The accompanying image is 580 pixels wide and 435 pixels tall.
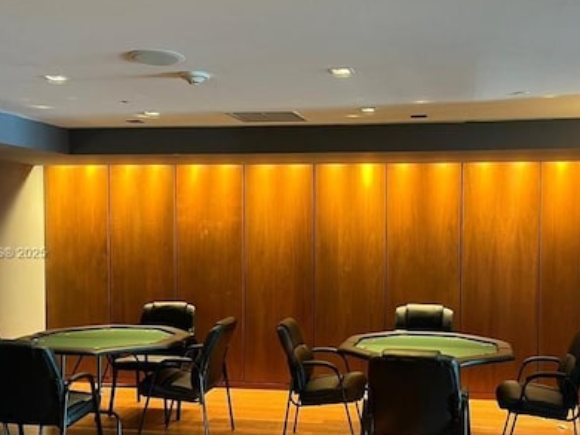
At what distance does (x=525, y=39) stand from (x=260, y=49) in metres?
1.27

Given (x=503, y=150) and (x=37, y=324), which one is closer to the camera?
(x=503, y=150)

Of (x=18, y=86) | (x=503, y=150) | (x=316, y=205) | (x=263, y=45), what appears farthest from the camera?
(x=316, y=205)

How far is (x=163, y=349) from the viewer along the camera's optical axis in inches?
200

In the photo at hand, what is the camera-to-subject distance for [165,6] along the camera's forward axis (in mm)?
2681

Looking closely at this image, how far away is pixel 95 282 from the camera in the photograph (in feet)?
24.1

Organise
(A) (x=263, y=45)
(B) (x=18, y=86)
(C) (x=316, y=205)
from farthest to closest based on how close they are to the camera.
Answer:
(C) (x=316, y=205) → (B) (x=18, y=86) → (A) (x=263, y=45)

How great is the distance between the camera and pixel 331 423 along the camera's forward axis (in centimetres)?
577

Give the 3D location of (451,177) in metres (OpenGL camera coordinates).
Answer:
(1.66, 0.41, -6.66)

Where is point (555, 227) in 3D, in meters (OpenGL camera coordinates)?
(2.64, -0.10, -6.39)

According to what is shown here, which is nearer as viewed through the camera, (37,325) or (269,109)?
(269,109)

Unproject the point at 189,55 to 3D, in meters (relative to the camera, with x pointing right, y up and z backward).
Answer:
(-0.51, 0.83, -3.45)

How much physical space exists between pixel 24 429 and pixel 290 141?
11.1ft

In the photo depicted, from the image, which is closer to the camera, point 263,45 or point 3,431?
point 263,45

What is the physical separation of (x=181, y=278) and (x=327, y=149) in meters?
2.42

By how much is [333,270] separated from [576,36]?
4.25 meters

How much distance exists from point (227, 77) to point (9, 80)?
135cm

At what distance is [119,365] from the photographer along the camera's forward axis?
6.07 meters

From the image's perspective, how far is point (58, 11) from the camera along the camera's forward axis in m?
2.75

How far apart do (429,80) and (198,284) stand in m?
4.03

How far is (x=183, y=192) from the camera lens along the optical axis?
7.19 metres

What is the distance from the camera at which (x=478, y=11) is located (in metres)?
2.66

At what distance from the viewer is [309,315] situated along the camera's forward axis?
22.8ft
